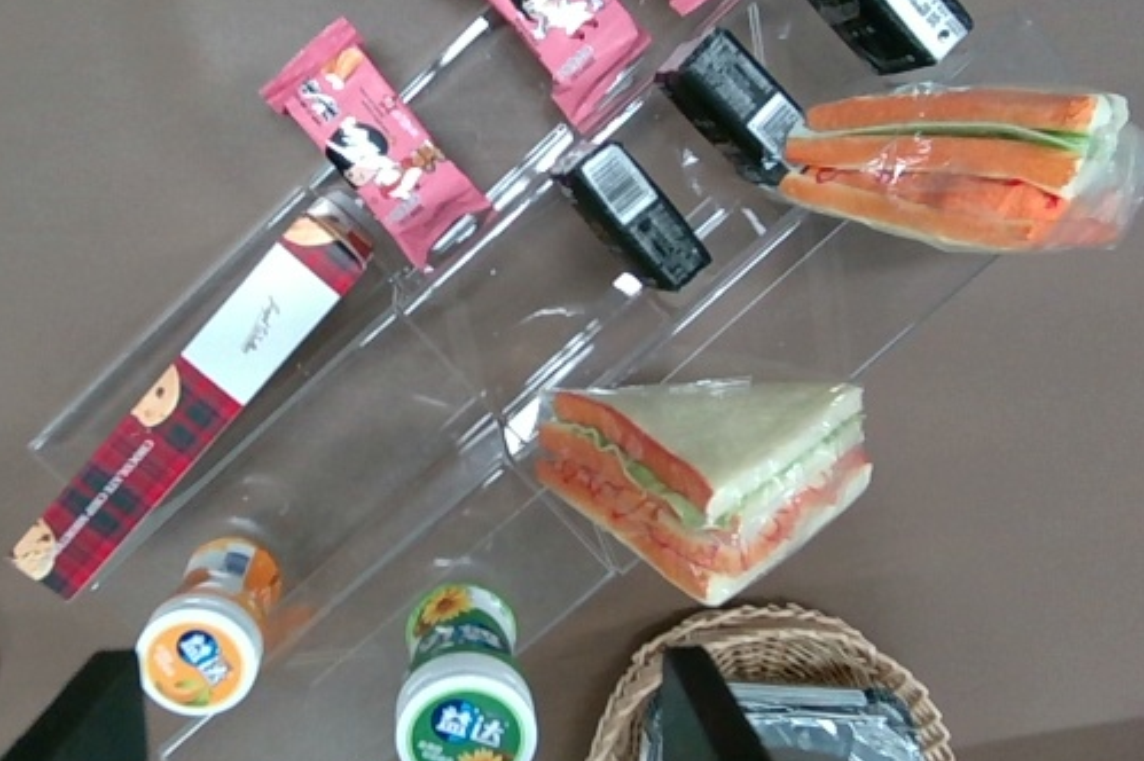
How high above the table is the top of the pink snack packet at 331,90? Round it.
approx. 3 inches
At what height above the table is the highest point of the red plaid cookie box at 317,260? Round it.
approx. 4 inches
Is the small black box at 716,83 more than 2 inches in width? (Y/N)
N
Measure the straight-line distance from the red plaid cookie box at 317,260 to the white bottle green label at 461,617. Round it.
approx. 7 inches
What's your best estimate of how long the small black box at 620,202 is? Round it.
approx. 3 inches
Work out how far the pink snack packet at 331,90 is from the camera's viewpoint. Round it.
approx. 18 inches
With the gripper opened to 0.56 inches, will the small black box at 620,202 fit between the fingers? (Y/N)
N
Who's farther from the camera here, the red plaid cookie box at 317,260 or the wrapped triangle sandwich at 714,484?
the red plaid cookie box
